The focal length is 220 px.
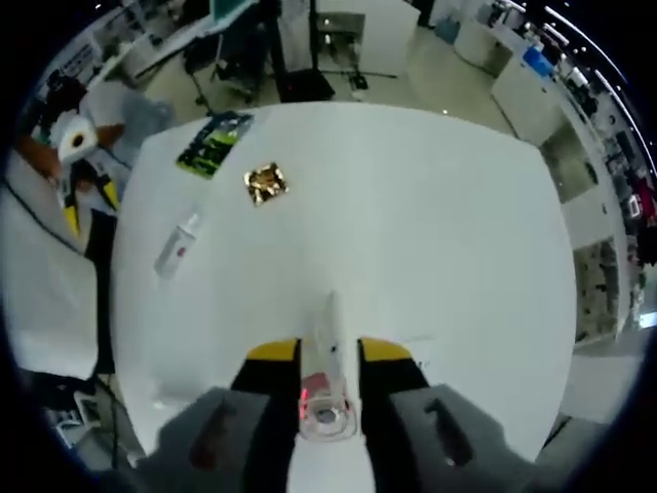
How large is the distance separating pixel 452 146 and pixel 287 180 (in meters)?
0.335

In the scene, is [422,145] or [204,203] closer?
[204,203]

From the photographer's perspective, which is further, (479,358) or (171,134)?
(171,134)

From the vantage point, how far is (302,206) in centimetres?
31.3

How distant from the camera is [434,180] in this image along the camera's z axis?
1.093ft

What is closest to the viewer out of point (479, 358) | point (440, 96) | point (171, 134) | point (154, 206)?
point (479, 358)

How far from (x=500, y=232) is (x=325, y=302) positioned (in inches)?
13.70

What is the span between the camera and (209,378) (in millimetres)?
244

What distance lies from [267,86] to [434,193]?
1742mm

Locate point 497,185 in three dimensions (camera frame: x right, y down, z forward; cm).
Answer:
(35.7, -12.4, 34.1)

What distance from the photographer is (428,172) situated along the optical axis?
33.7cm

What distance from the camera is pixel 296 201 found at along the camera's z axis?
0.315 meters

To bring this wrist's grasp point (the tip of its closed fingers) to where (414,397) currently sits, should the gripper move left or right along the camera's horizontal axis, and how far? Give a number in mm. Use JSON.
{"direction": "right", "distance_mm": 19}

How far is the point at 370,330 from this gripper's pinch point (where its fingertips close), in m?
0.164

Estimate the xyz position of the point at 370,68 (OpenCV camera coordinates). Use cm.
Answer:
(34.6, -149.9, 135.6)

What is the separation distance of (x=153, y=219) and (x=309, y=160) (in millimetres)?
314

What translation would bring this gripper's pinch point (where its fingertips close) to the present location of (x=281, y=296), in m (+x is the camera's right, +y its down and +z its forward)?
(-0.076, 0.016, 0.153)

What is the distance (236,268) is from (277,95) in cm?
161.2

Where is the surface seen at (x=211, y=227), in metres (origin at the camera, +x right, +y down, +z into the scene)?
(-0.185, -0.026, 0.302)

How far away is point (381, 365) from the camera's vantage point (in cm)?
8.5

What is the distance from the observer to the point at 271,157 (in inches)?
13.17

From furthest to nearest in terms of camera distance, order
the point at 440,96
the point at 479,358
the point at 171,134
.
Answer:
the point at 440,96 → the point at 171,134 → the point at 479,358

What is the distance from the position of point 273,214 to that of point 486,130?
0.546 m

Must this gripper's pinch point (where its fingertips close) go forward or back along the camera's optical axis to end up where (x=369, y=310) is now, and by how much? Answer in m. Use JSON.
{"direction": "forward", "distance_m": 0.152}

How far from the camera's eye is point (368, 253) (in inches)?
11.76

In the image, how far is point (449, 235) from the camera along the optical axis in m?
0.309

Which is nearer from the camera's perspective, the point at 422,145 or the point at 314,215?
the point at 314,215
